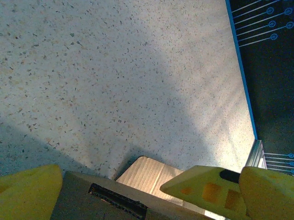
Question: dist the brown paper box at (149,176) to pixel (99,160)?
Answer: 7.5 cm

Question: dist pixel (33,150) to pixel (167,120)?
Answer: 18.6 cm

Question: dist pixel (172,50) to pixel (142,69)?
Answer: 8.7 cm

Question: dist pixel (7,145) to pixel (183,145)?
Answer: 24.4 cm

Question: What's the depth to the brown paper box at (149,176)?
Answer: 23.4 cm

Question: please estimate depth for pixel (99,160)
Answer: 19.4 cm

